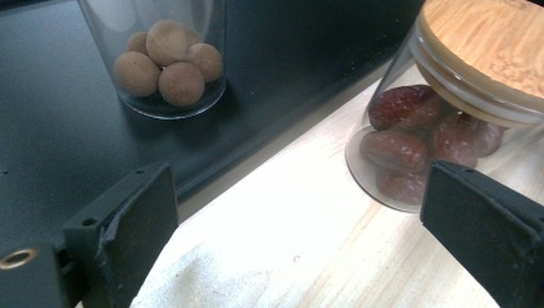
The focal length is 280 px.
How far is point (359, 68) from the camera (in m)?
0.20
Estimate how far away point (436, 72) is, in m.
0.10
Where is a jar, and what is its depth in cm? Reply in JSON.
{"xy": [159, 36], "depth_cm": 11.5}
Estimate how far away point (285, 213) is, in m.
0.14
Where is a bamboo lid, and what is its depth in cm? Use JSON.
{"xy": [483, 34], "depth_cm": 9.4}
